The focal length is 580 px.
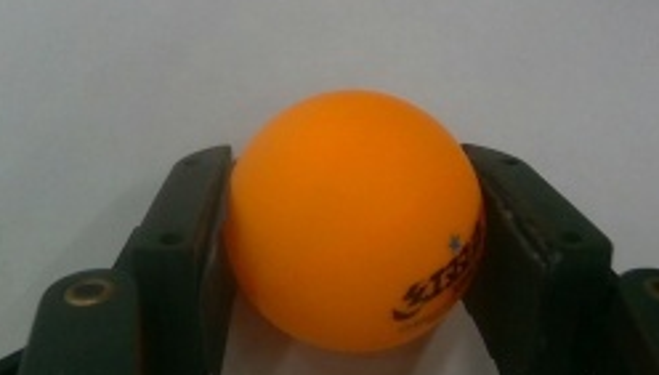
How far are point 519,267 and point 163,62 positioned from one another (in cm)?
8.8

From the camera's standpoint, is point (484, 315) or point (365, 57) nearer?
point (484, 315)

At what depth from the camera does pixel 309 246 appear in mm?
66

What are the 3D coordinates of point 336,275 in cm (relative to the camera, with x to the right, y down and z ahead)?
(0.1, 1.0, 6.4)

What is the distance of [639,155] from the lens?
131 millimetres

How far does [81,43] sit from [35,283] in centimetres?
5.6

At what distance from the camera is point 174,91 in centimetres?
12.2

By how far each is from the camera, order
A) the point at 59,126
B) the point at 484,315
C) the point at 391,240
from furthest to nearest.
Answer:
the point at 59,126, the point at 484,315, the point at 391,240

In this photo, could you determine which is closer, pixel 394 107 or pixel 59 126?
pixel 394 107

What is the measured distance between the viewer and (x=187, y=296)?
6.7 centimetres

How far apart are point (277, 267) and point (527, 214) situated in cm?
3.3

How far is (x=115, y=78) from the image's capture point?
0.12 meters

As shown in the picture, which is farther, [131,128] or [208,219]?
[131,128]

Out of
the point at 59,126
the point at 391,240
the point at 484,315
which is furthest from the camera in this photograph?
the point at 59,126

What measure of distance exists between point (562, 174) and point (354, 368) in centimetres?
6.1

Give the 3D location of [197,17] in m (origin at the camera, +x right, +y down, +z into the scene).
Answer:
(-0.031, -0.040, 0.132)

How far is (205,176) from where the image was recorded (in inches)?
3.34

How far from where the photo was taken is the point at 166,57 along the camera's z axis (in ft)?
0.41

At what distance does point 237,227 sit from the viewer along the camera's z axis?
0.08 m

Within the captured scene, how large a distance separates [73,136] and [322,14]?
0.212ft

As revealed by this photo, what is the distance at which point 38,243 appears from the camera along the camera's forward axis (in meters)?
0.10

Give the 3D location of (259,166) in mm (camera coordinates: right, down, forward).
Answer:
(-9, -3, 75)

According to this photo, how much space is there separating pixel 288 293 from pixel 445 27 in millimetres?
94
